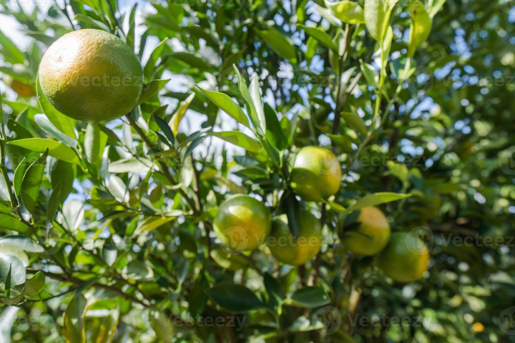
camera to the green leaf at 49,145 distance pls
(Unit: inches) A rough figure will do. It's roughly 14 in from the lens.
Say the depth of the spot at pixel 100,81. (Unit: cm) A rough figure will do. That's 32 cm.
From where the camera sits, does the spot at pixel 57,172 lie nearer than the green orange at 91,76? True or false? false
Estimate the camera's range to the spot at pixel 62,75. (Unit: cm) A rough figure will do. Depth: 32 cm.
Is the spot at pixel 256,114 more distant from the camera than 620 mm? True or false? false
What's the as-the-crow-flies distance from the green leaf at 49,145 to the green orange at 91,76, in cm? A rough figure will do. 7 cm
